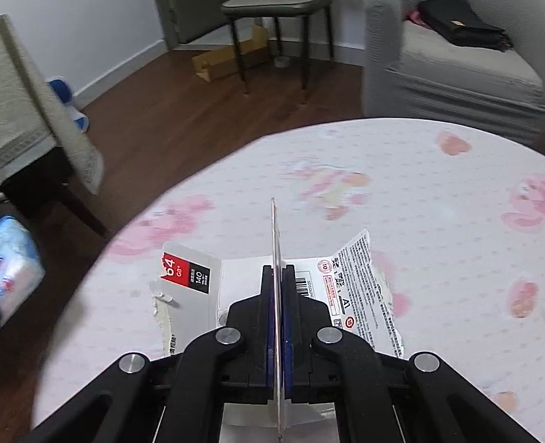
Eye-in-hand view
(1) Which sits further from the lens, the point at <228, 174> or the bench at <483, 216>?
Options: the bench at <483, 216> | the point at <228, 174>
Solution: the point at <228, 174>
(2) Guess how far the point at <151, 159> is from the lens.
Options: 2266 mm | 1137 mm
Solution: 1137 mm
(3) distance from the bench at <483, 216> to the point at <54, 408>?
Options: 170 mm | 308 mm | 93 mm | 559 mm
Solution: 308 mm
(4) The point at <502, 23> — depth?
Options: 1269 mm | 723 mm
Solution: 723 mm
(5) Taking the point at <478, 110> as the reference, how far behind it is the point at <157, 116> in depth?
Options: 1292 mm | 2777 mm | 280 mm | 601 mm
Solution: 601 mm
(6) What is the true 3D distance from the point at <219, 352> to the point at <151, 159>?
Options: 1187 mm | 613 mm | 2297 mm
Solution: 1187 mm
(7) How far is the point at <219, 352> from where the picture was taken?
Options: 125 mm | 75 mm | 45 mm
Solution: 75 mm
